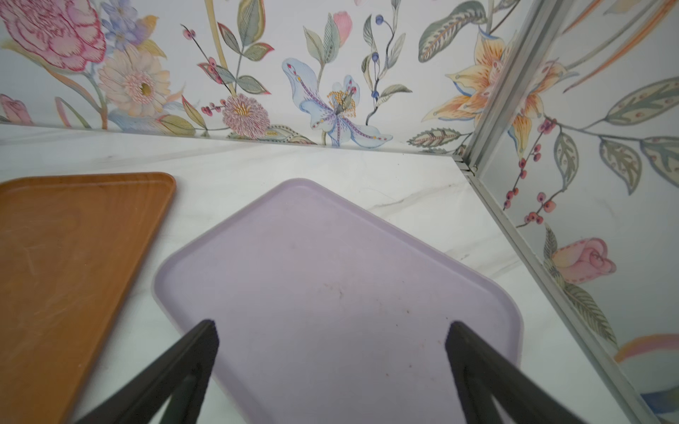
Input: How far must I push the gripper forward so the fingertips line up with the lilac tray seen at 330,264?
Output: That'd be 14.3 centimetres.
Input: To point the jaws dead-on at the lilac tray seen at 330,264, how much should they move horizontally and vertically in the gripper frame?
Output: Move the gripper 0.3 centimetres to the left and 8.5 centimetres down.
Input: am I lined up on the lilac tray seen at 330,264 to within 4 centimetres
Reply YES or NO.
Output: NO
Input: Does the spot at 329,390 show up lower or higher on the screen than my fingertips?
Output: The spot at 329,390 is lower in the frame.
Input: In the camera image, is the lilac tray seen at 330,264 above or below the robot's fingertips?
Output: In the camera image, the lilac tray seen at 330,264 is above the robot's fingertips.
